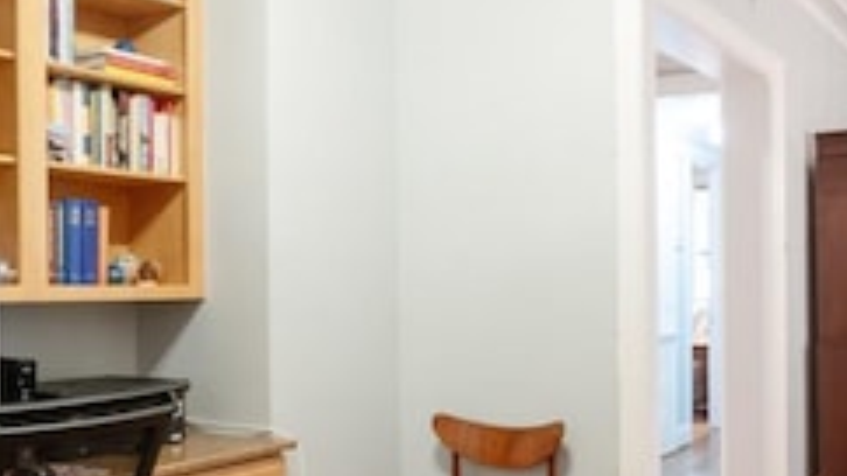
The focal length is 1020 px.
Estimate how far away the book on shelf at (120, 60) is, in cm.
297.1
